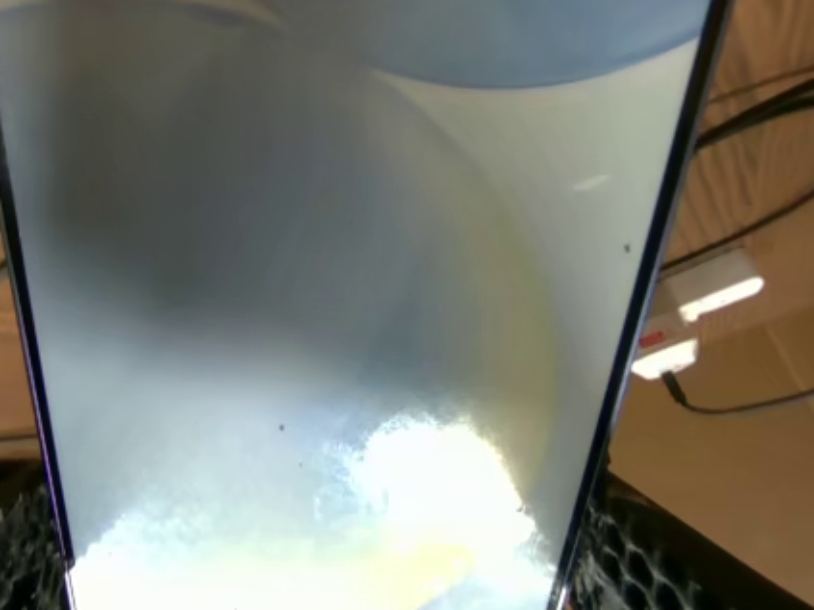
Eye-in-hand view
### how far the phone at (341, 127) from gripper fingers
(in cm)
5.7 cm

